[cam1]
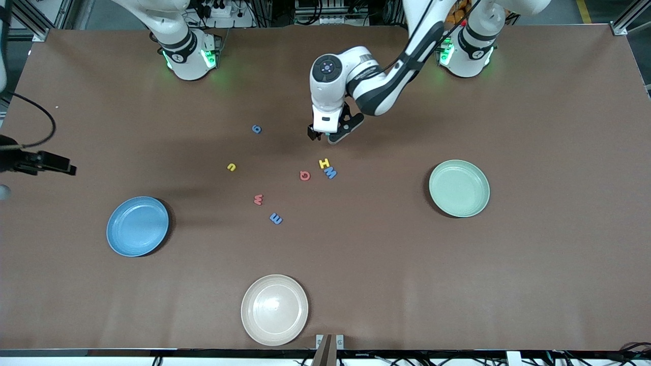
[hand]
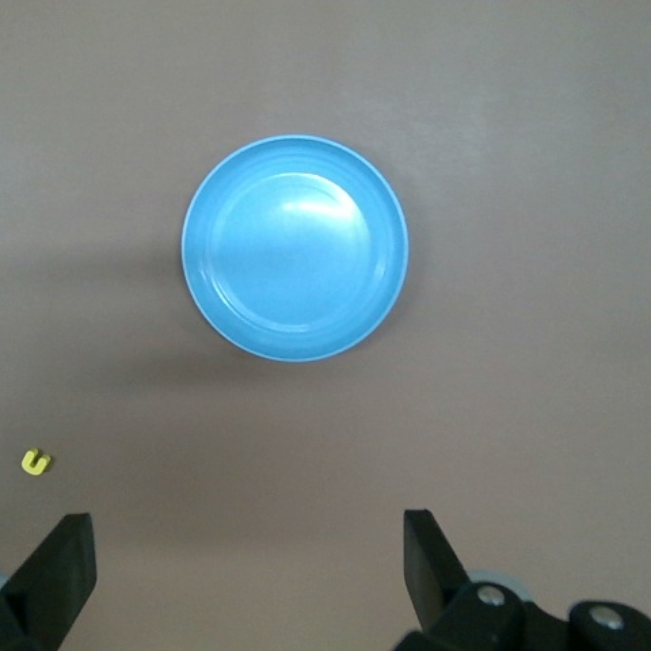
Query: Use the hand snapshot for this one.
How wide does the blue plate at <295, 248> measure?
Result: 19.7cm.
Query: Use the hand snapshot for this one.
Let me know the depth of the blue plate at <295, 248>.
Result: 47.4cm.
